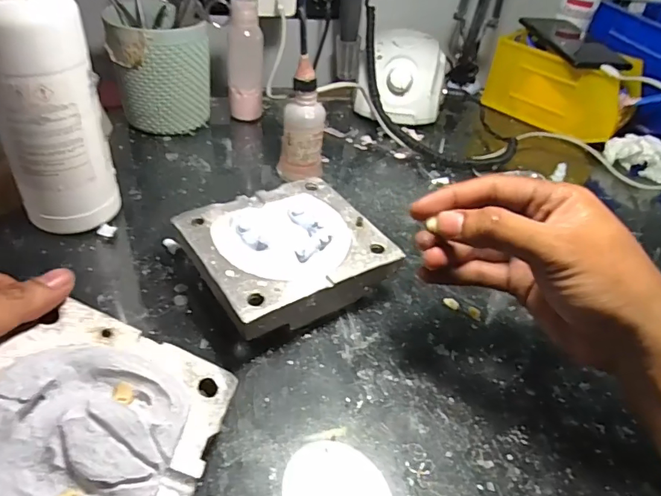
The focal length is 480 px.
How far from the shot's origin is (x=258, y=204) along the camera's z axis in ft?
1.212

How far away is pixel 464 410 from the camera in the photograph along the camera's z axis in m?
0.297

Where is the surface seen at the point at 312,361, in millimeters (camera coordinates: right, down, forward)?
(-12, 74, 314)

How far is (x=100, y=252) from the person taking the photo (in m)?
0.368

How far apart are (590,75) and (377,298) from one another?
0.399 metres

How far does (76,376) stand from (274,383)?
11.3 centimetres

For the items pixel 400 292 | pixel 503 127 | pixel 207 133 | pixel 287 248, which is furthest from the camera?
pixel 503 127

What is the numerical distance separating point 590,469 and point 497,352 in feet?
0.285

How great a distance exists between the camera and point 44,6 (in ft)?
0.950

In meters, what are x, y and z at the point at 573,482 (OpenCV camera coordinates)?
(0.137, 0.132, 0.271)

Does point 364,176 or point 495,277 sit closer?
point 495,277

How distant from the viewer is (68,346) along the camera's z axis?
0.762 ft

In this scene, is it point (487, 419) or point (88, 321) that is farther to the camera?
point (487, 419)

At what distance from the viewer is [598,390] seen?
0.316 m

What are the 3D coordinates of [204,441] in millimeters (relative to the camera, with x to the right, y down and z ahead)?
(-62, 94, 235)

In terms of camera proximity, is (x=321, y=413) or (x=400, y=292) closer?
(x=321, y=413)

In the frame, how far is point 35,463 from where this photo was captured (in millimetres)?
199

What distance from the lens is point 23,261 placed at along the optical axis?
0.353 meters

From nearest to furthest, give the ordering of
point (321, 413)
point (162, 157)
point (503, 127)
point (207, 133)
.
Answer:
1. point (321, 413)
2. point (162, 157)
3. point (207, 133)
4. point (503, 127)

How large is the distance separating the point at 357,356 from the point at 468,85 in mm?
506

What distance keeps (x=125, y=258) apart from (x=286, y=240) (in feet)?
0.419

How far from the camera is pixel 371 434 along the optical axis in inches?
11.03

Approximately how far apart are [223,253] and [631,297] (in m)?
0.235
